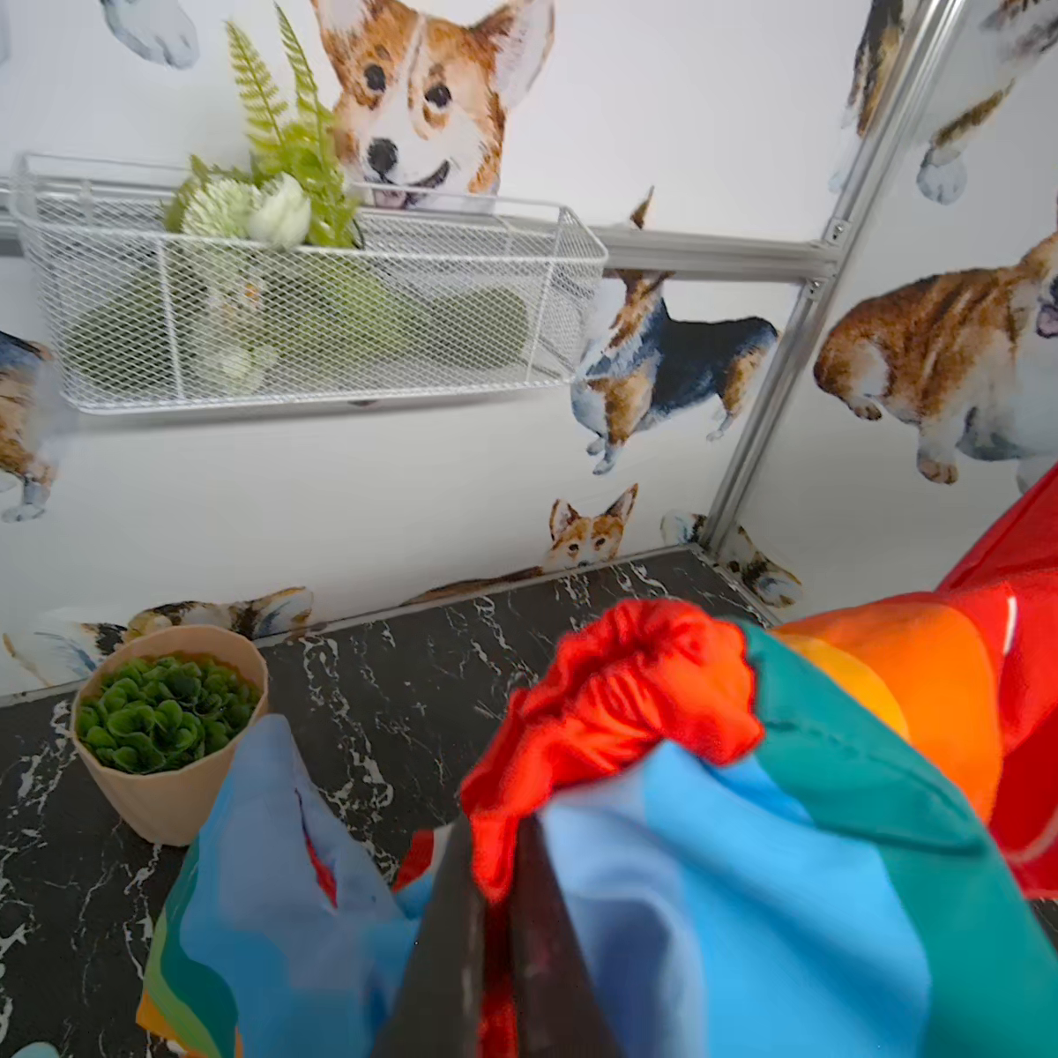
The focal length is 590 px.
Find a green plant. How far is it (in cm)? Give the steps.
Location: (167, 711)
Opposite edges: (160, 658), (174, 769)
Span in pixels = sqrt((174 - 160)^2 + (769 - 658)^2) = 112 px
Real span: about 8.2 cm
Depth = focal length * real span / span in pixels = 590 * 8.2 / 112 = 43.2 cm
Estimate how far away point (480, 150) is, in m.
0.48
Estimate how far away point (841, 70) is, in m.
0.59
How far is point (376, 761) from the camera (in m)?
0.58
